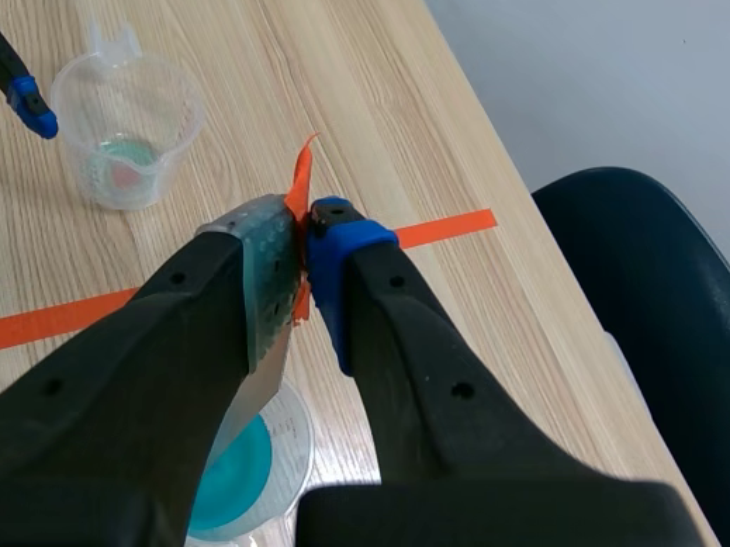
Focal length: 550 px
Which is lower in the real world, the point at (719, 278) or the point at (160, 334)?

The point at (719, 278).

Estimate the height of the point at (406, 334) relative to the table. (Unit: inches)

About 13.1 in.

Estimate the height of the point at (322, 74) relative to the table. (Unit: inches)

About 0.0 in.

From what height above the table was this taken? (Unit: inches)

About 15.8 in.

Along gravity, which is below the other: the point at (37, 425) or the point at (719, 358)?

The point at (719, 358).

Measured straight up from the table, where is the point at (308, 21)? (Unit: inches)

About 0.0 in.

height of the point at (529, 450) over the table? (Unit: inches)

About 13.7 in.

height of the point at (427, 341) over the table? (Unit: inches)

About 13.2 in.

